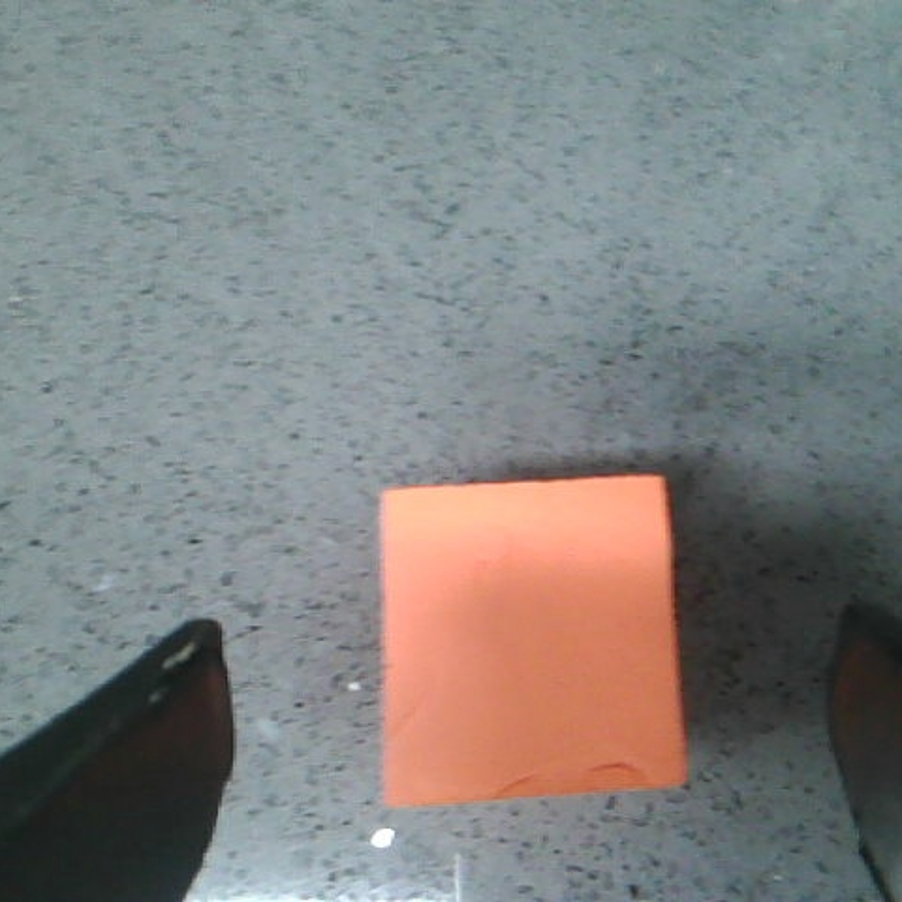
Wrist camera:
Q: lateral offset of the orange cube at (530,666) from the end effector's fingertips.
0.1 inches to the left.
After going 5 inches forward, am I still short of the orange cube at (530,666)? Reply YES or NO.
NO.
